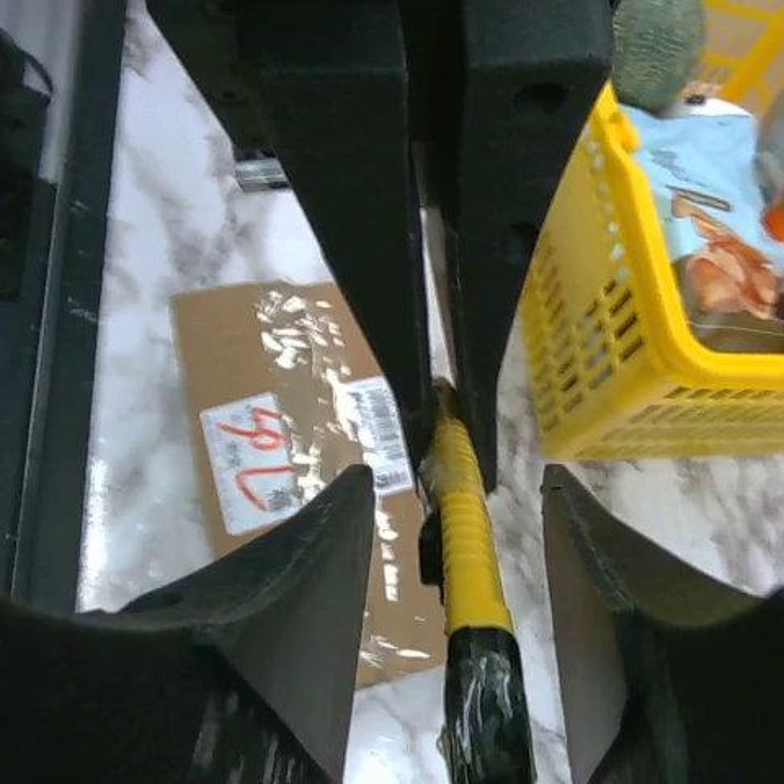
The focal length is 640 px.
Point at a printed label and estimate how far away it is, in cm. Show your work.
Position in the image: (245, 433)
Endpoints: (212, 473), (288, 455)
Size in the image = sqrt((288 - 212)**2 + (473 - 455)**2) = 78 px
Physical size ~ 4.2 cm
Distance from the camera = focal length * physical size / size in the image = 640 * 4.2 / 78 = 34.5 cm
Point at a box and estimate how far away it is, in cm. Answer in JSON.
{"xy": [289, 400], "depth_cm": 38.4}
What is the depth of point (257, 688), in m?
0.07
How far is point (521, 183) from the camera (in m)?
0.11
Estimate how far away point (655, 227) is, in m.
0.32
